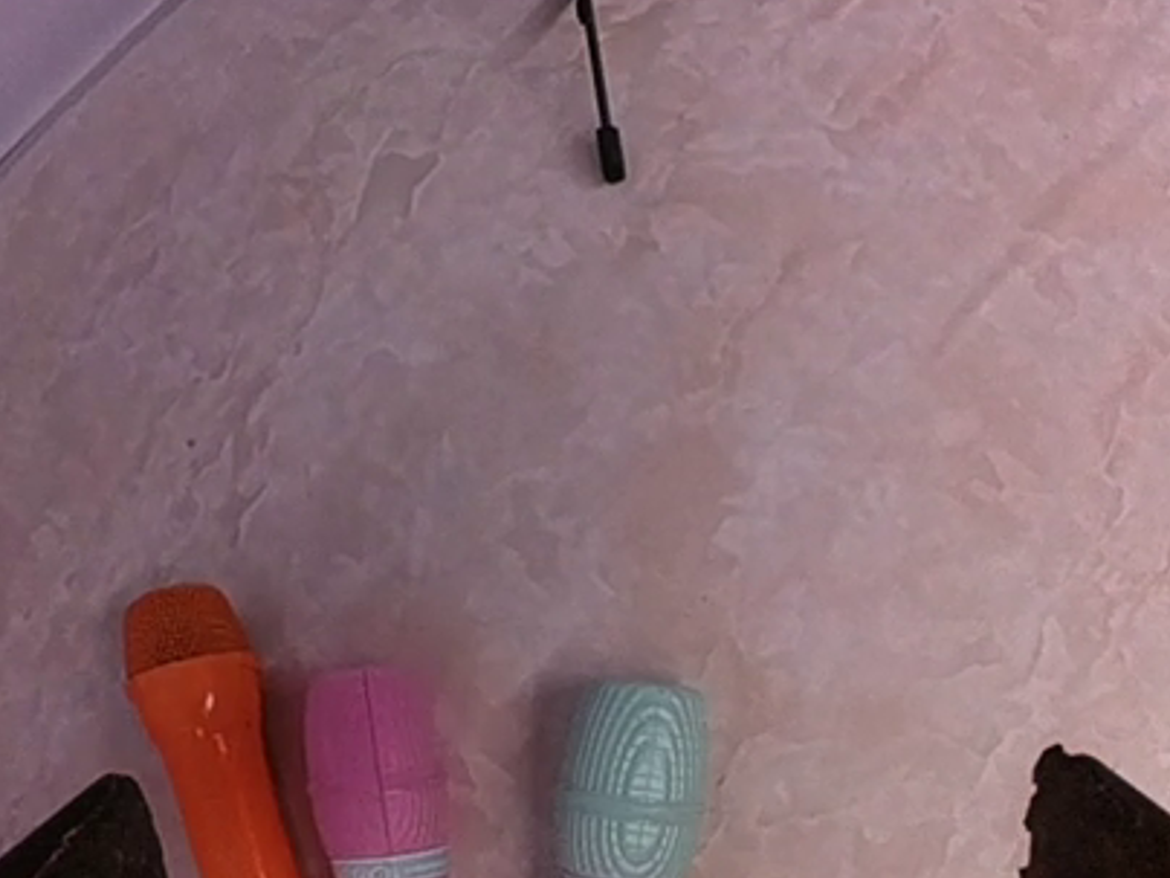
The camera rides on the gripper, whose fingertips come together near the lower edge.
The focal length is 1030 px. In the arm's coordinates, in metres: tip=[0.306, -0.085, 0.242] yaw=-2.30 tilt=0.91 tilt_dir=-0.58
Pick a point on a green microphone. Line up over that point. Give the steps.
Green microphone: pixel (632, 789)
Spot straight below the gripper: (735, 793)
Error right in the image ≈ -0.027 m
Error up in the image ≈ 0.003 m
Image right, in the arm's axes = (cos(yaw), sin(yaw)) = (cos(-2.30), sin(-2.30)) = (-0.666, -0.746)
Image up, in the arm's axes = (-sin(yaw), cos(yaw)) = (0.746, -0.666)
Move = error right × image right + error up × image up = -0.027 × (-0.666, -0.746) + 0.003 × (0.746, -0.666) = (0.020, 0.018) m
Goal = tip + move = (0.306, -0.085) + (0.020, 0.018) = (0.326, -0.067) m
Distance to move = √(0.020² + 0.018²) = 0.027 m
Lined up before the move (within 0.02 m)? 0.027 ≥ 0.02, so no
